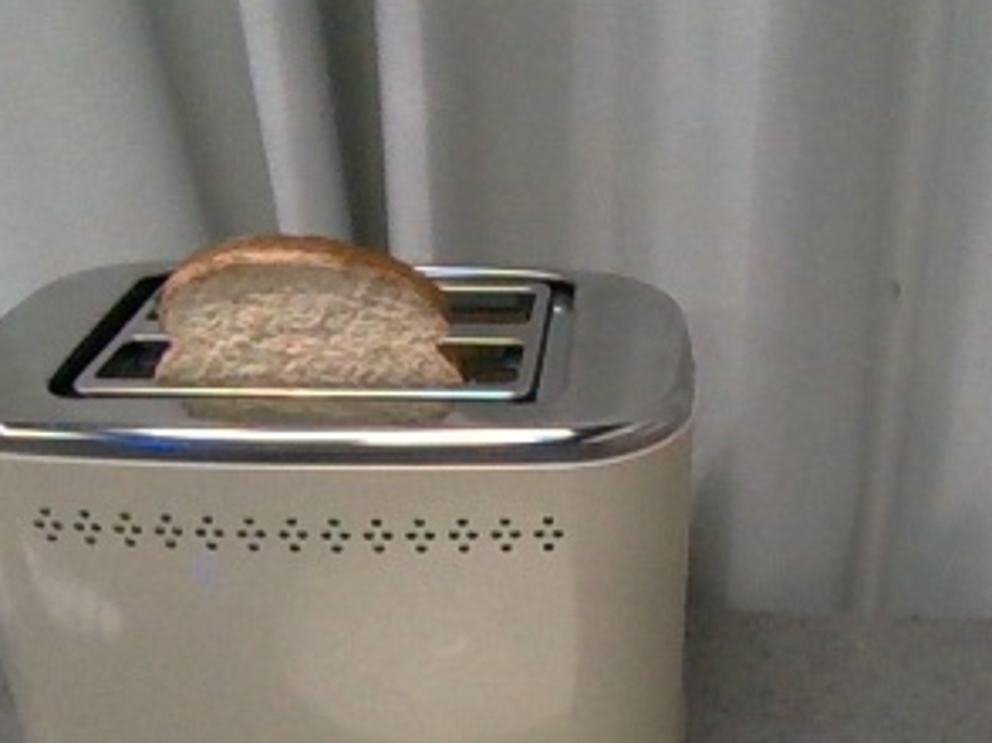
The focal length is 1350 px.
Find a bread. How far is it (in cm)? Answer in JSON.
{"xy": [305, 315], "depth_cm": 42.8}
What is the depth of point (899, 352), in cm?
64.4
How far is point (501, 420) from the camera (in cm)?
41.7
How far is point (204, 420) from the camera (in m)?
0.42
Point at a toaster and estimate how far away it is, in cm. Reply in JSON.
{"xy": [322, 589], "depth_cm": 43.7}
